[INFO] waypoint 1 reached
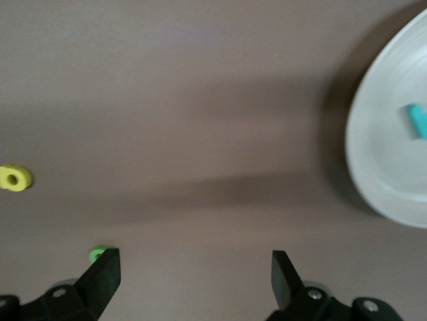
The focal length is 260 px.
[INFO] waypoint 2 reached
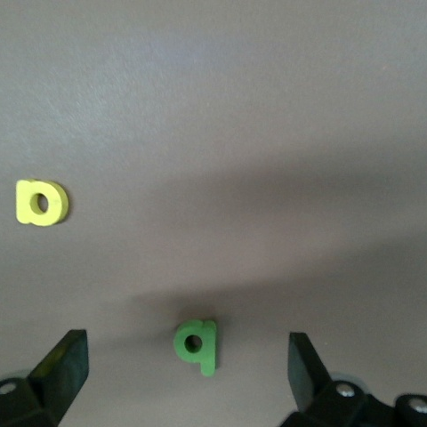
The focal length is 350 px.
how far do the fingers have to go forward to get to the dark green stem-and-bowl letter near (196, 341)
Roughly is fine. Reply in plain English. Around 4 centimetres forward.
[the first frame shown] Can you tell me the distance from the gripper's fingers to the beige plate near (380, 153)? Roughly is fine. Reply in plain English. About 19 centimetres from the beige plate near (380, 153).
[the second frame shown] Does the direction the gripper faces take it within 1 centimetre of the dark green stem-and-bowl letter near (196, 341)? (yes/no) No
